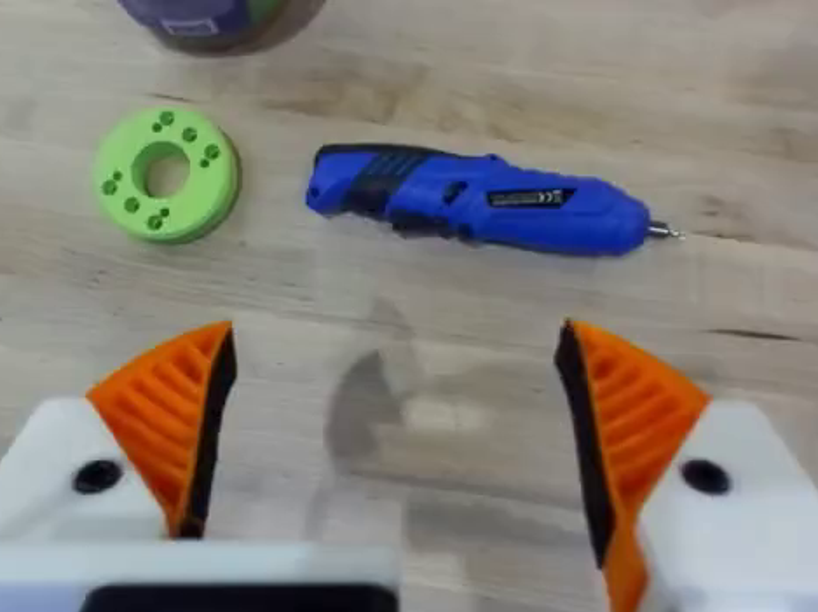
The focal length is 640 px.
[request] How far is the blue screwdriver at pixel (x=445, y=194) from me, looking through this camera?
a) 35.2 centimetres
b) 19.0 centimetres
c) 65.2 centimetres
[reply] a)
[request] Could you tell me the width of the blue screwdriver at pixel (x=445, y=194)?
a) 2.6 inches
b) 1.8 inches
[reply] b)
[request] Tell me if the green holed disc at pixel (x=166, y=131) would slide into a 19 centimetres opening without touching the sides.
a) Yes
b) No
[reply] a)
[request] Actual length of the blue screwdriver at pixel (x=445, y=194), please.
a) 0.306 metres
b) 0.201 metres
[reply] b)
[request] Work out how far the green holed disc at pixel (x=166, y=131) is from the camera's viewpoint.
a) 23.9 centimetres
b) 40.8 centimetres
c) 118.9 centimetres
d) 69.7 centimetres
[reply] b)
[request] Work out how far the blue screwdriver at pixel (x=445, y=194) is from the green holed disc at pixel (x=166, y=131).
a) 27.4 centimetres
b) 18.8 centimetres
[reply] b)
